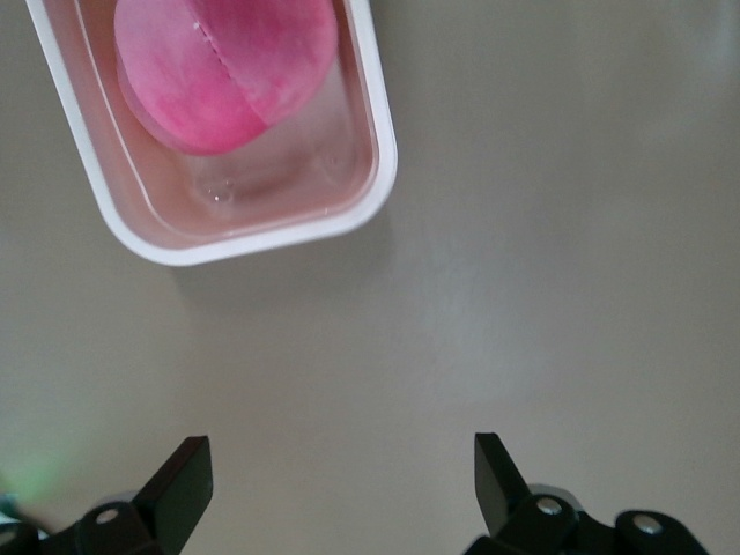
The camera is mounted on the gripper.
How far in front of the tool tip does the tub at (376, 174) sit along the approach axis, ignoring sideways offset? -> Roughly 194 mm ahead of the tips.
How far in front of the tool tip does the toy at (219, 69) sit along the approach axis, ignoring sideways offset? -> Roughly 192 mm ahead of the tips.
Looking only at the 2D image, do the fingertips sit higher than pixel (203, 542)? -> Yes.
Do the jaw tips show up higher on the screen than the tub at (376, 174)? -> No.
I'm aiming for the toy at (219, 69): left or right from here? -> The answer is left.
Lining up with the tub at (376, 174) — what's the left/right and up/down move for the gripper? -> You'd go 15 mm right and 119 mm up.
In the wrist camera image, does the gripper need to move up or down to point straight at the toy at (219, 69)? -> Up.
